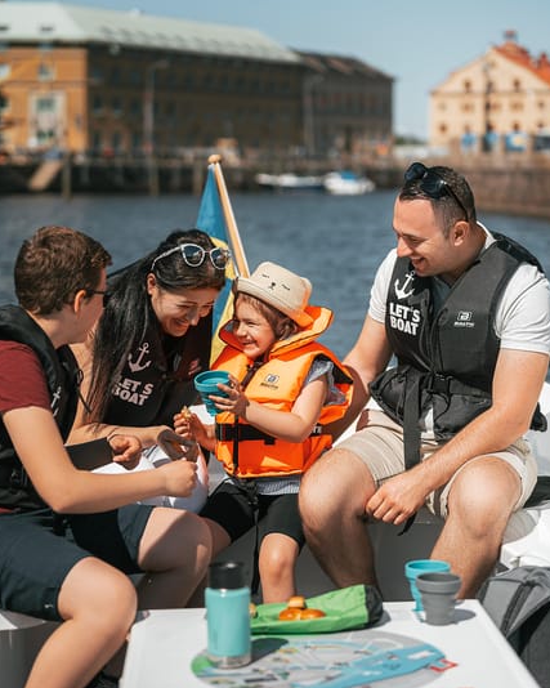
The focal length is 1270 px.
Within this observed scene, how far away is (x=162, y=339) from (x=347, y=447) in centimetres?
59

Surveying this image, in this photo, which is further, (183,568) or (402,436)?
(402,436)

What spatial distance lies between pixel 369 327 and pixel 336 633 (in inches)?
58.6

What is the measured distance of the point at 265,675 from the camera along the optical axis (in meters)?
2.14

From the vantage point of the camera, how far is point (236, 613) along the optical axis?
2.17m

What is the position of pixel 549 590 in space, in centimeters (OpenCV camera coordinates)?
(58, 52, 267)

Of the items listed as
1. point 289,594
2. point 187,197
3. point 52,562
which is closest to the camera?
point 52,562

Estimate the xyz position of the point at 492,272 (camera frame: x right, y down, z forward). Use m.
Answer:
(0.57, -0.19, 3.32)

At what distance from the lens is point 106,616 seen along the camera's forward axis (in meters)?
2.52

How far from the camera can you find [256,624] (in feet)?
7.63

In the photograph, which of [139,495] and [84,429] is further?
[84,429]

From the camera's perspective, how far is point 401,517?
307 cm

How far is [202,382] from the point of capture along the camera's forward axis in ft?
9.83

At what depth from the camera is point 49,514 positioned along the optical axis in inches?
111

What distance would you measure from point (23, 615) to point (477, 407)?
1.32 m

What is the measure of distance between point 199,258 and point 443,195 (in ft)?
2.14

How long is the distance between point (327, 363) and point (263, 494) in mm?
388

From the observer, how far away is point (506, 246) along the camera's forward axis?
3.38 m

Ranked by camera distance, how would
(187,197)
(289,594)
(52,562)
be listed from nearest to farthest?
(52,562) < (289,594) < (187,197)

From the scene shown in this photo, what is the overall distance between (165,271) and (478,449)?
0.94 metres

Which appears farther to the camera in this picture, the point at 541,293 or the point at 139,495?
the point at 541,293

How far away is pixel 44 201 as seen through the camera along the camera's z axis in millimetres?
58836

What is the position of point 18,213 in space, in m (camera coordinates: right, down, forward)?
(-9.74, -4.97, 48.14)
